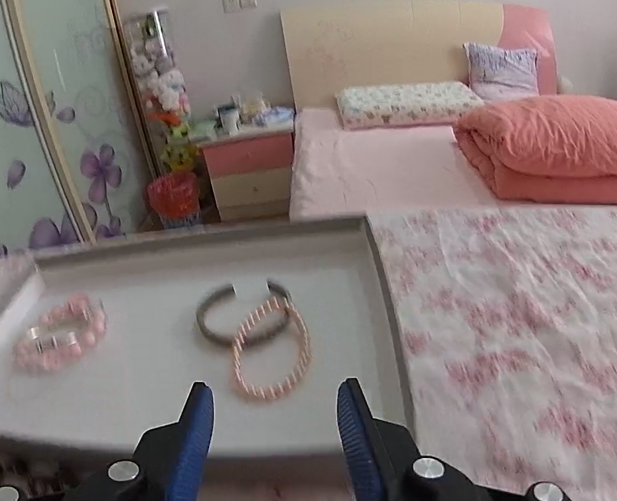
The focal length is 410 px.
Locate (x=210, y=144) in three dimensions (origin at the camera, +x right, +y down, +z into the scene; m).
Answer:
(-0.463, -0.516, 1.899)

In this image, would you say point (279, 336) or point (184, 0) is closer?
point (279, 336)

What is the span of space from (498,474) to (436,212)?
10.80 inches

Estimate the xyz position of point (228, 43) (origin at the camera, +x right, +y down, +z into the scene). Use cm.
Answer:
(-40.3, -111.7, 196.6)

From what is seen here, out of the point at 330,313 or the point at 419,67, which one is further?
the point at 419,67

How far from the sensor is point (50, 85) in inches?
52.33

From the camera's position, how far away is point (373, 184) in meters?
1.22

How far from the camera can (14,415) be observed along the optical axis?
0.705 ft

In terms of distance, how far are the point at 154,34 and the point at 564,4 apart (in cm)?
228.9

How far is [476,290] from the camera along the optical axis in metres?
0.28

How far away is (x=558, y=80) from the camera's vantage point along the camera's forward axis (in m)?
1.89

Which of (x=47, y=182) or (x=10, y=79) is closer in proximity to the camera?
(x=10, y=79)

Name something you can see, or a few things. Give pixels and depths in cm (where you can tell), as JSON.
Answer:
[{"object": "pink bead bracelet", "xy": [62, 336]}, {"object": "silver cuff bangle", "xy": [211, 316]}, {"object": "grey tray", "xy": [204, 237], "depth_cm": 34.0}, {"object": "cloth", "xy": [576, 363], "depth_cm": 20.8}, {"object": "pink twisted cord bracelet", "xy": [274, 353]}]

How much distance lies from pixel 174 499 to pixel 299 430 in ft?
0.46

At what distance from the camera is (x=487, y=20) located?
178.4cm

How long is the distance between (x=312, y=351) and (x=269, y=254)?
11.3cm

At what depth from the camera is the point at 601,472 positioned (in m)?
0.14

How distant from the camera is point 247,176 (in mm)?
1977
